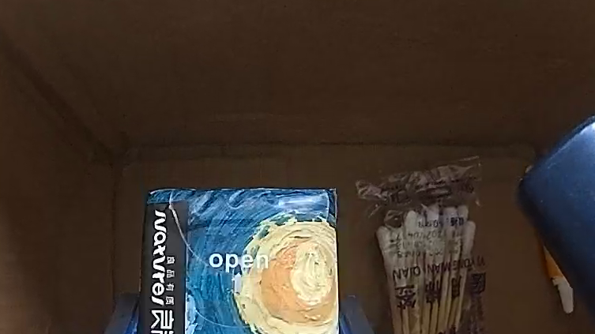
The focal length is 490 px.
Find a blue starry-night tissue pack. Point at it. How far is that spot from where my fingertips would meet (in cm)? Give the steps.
Where the fingertips would meet: at (237, 311), depth ~ 13.1 cm
Blue starry-night tissue pack: at (241, 301), depth ~ 10.1 cm
Forward = object depth - fingertip depth = 10.1 - 13.1 = -3.0 cm
Right of the fingertips ~ 0.1 cm
Down from the fingertips ~ -1.0 cm
Total distance = sqrt(forward**2 + right**2 + down**2) = sqrt((-3.0)**2 + 0.1**2 + (-1.0)**2) = 3.2 cm
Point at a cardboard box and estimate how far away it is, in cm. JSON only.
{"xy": [79, 58], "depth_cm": 12.8}
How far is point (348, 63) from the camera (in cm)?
14.3
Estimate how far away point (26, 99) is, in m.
0.134
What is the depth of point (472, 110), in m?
0.180
